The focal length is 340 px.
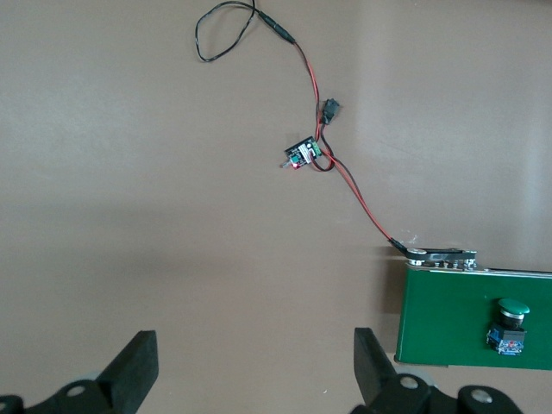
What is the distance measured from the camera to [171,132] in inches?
20.74

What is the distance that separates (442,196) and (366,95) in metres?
0.209

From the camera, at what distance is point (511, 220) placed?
1.848 ft

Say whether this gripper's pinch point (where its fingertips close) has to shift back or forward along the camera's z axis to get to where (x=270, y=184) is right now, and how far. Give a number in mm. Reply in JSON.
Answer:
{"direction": "forward", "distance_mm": 378}

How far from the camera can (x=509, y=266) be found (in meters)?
0.573

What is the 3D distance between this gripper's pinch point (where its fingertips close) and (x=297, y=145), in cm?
40.3

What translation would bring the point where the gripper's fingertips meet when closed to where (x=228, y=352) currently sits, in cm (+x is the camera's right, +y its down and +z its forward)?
(-7.6, 18.2, 41.1)

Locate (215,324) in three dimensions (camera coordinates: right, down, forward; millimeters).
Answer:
(-108, 194, 568)

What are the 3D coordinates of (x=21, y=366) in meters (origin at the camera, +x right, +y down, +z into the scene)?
(-0.438, 0.266, 0.565)

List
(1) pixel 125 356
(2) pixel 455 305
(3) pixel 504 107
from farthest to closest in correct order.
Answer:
1. (3) pixel 504 107
2. (2) pixel 455 305
3. (1) pixel 125 356

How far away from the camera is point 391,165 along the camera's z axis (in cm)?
54.5

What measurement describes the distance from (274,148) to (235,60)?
148 mm

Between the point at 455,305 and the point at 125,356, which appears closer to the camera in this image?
the point at 125,356

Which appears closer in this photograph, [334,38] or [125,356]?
[125,356]

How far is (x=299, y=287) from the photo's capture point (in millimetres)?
565

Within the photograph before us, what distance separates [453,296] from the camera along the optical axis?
0.503 m

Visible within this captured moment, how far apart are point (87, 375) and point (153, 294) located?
188mm

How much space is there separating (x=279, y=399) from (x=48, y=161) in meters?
0.557

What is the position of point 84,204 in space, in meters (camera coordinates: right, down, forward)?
(-0.315, -0.010, 0.536)

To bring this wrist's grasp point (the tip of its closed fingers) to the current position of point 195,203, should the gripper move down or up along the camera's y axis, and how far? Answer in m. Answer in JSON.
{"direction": "up", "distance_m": 0.073}

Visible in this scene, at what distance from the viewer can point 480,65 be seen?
0.530 m

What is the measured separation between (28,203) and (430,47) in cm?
68.9

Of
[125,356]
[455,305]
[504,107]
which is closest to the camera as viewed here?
[125,356]

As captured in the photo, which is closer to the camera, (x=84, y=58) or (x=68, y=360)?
(x=84, y=58)

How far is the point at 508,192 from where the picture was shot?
55.7cm

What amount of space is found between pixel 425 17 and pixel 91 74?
0.527m

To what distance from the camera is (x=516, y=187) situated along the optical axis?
557 millimetres
